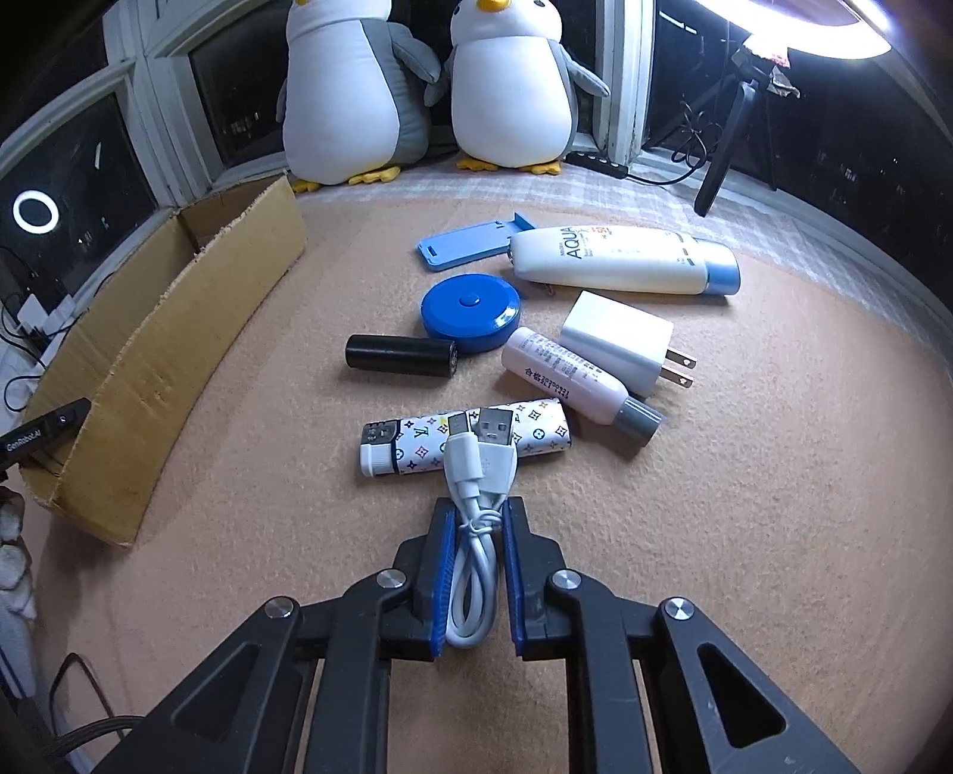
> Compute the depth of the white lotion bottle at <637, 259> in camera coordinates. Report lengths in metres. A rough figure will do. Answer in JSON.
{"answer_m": 0.17}
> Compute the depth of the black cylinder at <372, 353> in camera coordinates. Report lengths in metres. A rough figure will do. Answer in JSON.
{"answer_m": 0.16}
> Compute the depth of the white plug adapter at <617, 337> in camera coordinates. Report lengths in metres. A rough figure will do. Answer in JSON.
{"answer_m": 0.14}
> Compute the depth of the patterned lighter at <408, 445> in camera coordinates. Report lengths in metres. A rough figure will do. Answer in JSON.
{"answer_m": 0.14}
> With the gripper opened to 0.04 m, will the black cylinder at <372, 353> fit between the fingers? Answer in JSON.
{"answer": true}
